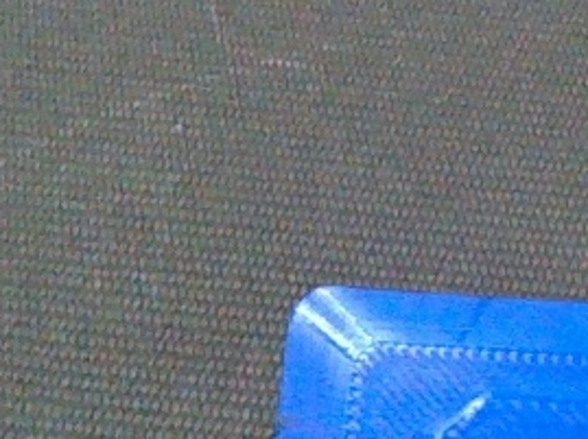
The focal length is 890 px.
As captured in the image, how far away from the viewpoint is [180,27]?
0.180 meters

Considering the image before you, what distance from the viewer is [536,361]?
2.62 inches

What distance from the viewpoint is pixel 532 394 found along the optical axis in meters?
0.066

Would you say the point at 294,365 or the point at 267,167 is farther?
the point at 267,167

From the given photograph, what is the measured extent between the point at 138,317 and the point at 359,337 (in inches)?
3.40

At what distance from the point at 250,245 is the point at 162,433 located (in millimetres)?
34

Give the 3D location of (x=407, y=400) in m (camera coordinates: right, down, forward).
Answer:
(0.009, 0.014, 0.066)

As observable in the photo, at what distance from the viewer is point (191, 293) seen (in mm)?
151

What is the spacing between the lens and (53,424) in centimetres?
14.3

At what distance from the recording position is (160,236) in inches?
6.18

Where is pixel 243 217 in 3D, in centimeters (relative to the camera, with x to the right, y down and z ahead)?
(-0.8, 0.0, 15.7)

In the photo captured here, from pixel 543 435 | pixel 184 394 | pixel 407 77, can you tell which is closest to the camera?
pixel 543 435

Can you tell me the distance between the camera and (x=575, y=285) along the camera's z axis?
143mm

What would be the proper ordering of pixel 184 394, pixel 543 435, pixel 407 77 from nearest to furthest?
pixel 543 435 → pixel 184 394 → pixel 407 77

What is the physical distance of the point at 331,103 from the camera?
167 mm

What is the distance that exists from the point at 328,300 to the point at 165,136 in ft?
0.334

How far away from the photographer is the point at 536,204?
0.151m

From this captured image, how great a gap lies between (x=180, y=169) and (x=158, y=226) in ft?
0.039

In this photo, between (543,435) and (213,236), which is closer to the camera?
(543,435)

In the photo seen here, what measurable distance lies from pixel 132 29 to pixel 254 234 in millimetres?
53

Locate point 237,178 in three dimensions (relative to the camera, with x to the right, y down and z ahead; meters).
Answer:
(-0.010, -0.007, 0.161)

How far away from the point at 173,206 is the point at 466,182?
5.1cm

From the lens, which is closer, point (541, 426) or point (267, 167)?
point (541, 426)
